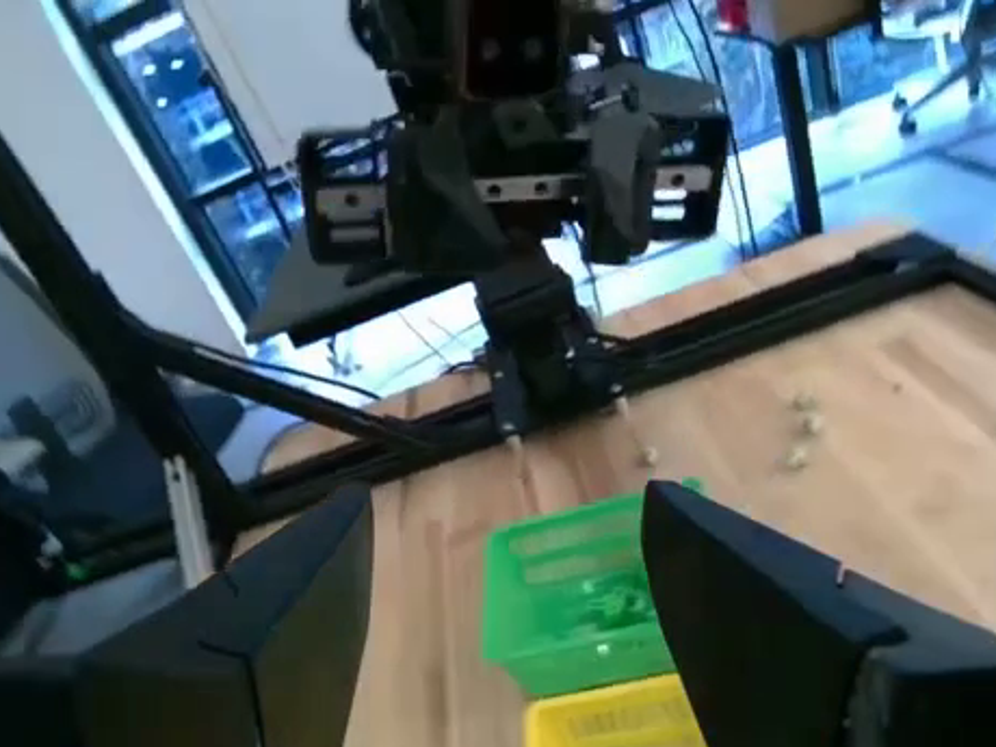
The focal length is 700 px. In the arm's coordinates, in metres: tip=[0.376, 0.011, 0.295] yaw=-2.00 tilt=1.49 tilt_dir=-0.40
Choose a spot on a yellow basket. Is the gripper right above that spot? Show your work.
Yellow basket: pixel (616, 732)
Where the gripper would land: below the image
Offset right in the image ≈ -0.025 m
Offset up in the image ≈ 0.161 m
Image right, in the arm's axes = (cos(yaw), sin(yaw)) = (cos(-2.00), sin(-2.00)) = (-0.416, -0.909)
Image up, in the arm's axes = (-sin(yaw), cos(yaw)) = (0.909, -0.416)
Move = offset right × image right + offset up × image up = -0.025 × (-0.416, -0.909) + 0.161 × (0.909, -0.416) = (0.157, -0.044) m
New position = tip + move = (0.376, 0.011) + (0.157, -0.044) = (0.533, -0.033) m
Length of the move = √(0.157² + (-0.044)²) = 0.163 m
Lined up (within 0.02 m)? 0.163 ≥ 0.02, so no
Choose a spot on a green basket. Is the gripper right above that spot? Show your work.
Green basket: pixel (561, 605)
Where the gripper would land: below the image
Offset right in the image ≈ -0.044 m
Offset up in the image ≈ 0.284 m
Image right, in the arm's axes = (cos(yaw), sin(yaw)) = (cos(-2.00), sin(-2.00)) = (-0.416, -0.909)
Image up, in the arm's axes = (-sin(yaw), cos(yaw)) = (0.909, -0.416)
Move = offset right × image right + offset up × image up = -0.044 × (-0.416, -0.909) + 0.284 × (0.909, -0.416) = (0.276, -0.078) m
New position = tip + move = (0.376, 0.011) + (0.276, -0.078) = (0.652, -0.067) m
Length of the move = √(0.276² + (-0.078)²) = 0.287 m
Lined up (within 0.02 m)? 0.287 ≥ 0.02, so no
